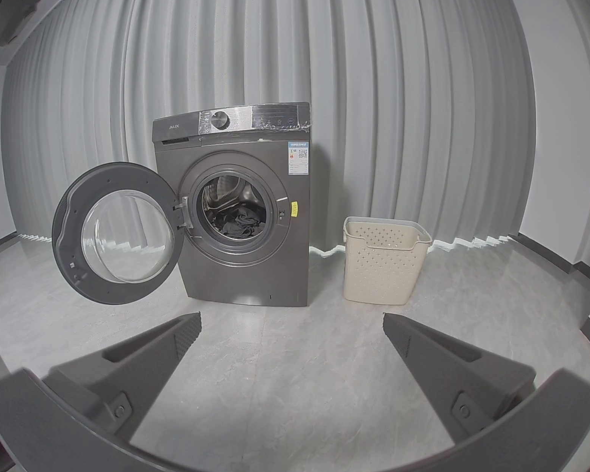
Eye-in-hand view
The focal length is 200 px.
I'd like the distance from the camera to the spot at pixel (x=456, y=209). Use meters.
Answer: 1.238 m
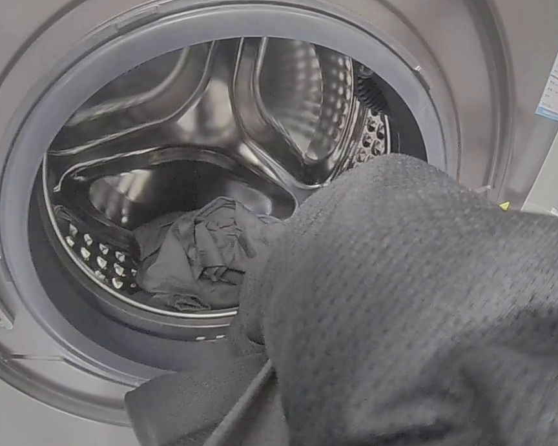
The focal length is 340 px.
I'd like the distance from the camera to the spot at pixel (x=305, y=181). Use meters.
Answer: 0.557 m
